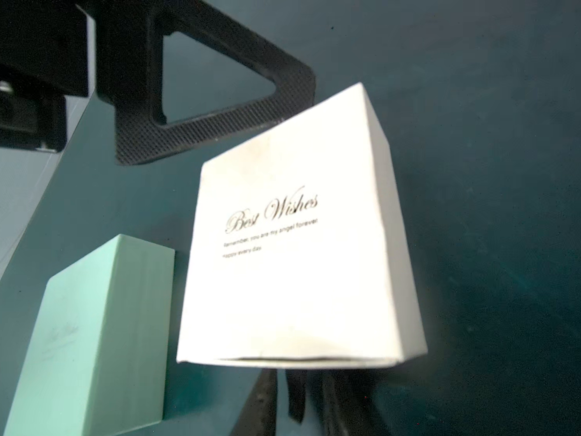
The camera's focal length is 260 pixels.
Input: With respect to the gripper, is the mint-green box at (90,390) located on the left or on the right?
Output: Left
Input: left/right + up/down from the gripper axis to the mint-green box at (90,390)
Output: 0.095 metres left, 0.029 metres down
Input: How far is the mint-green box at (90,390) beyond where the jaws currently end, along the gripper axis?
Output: About 0.015 metres
